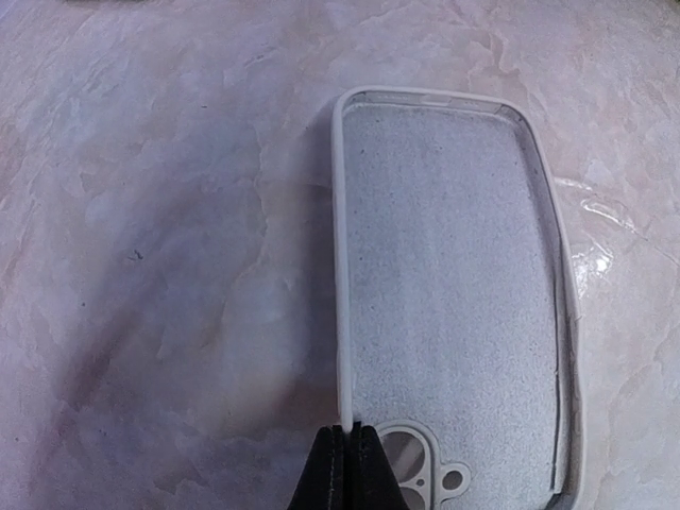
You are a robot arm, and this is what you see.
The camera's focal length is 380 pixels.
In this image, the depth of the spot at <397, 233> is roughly 4.5 in.
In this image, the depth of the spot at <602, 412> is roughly 4.4 in.
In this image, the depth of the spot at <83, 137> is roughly 6.4 in.
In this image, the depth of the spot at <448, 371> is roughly 4.0 in.
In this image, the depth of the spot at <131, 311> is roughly 5.4 in.
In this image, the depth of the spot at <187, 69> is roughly 6.5 in.
